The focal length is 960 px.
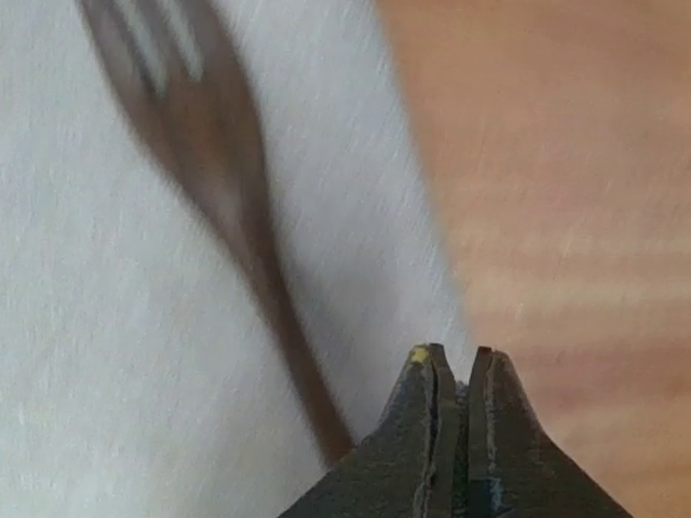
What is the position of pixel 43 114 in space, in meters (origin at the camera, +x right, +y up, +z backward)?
(-0.055, 0.027, -0.186)

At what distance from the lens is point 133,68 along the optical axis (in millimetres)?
185

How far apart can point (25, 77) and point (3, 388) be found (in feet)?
0.20

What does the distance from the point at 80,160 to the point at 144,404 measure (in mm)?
49

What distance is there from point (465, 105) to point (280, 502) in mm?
90

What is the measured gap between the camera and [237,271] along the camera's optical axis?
193 mm

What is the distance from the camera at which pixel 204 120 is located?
0.615ft

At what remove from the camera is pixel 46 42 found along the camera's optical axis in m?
0.18

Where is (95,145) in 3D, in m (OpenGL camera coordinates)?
(-0.046, 0.021, -0.187)

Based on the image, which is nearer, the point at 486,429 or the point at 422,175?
the point at 486,429

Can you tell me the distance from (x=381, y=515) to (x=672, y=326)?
0.14 m

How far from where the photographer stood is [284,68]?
7.34 inches

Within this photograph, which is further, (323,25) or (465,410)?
(323,25)

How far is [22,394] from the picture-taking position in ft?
0.64

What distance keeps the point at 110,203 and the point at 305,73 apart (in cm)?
4.5

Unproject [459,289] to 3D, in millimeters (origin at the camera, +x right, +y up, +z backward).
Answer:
(24, -6, -197)

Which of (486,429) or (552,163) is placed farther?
(552,163)

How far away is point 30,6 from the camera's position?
7.18 inches

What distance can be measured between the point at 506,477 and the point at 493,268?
0.353ft

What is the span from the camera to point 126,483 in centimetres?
19.9

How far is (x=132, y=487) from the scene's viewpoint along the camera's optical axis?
19.9 centimetres
